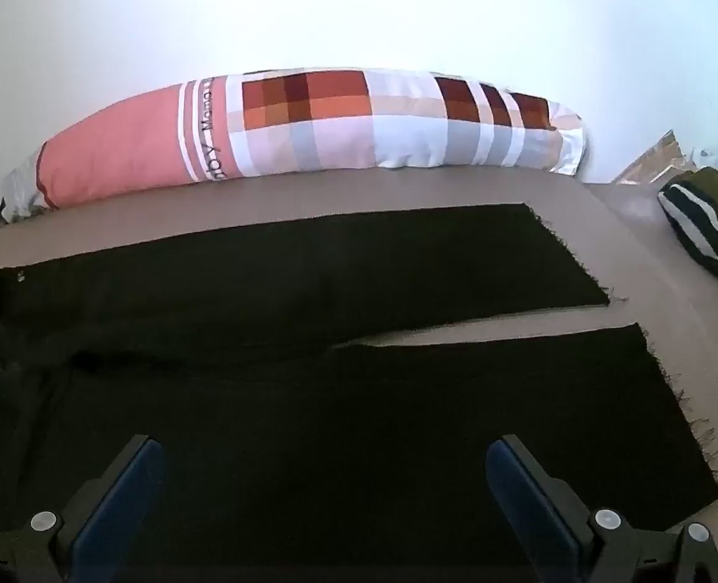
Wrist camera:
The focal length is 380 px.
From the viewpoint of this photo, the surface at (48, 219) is 51 cm away.
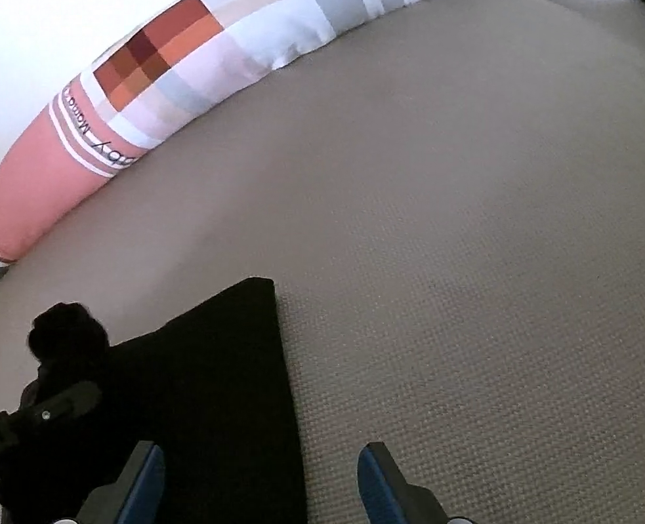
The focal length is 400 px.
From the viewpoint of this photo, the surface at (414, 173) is 28 cm away.
